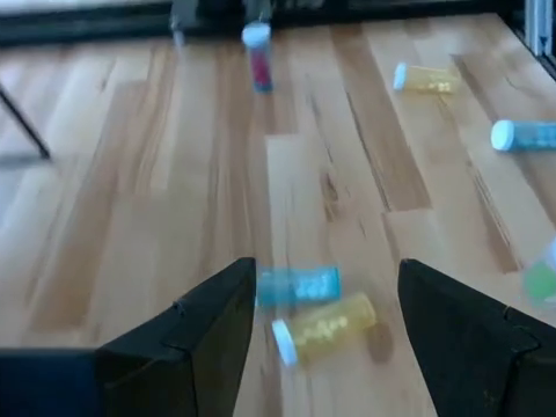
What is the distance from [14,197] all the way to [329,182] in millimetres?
273

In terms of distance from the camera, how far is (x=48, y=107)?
1.356ft

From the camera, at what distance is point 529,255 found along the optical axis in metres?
0.262

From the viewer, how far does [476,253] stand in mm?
267

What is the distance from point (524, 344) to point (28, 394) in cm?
6.8

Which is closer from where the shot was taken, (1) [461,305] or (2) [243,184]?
(1) [461,305]

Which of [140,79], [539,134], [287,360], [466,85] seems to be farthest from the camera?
[140,79]

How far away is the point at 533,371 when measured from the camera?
5.4 cm

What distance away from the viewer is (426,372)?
87 millimetres

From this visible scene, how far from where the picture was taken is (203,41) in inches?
18.70

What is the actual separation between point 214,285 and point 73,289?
0.775 feet

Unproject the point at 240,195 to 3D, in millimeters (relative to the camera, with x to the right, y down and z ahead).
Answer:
(-31, -11, 318)

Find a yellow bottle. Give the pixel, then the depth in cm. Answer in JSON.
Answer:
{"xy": [322, 328], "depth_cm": 24.1}

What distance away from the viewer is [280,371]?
23.0 centimetres

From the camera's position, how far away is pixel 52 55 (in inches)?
18.82

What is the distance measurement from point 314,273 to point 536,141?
0.236 metres

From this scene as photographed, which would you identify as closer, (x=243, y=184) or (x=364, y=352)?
(x=364, y=352)

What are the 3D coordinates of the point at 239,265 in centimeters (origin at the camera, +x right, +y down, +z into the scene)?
(-1.0, 1.5, 9.8)

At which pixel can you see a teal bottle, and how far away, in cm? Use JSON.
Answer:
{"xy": [298, 285], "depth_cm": 24.8}
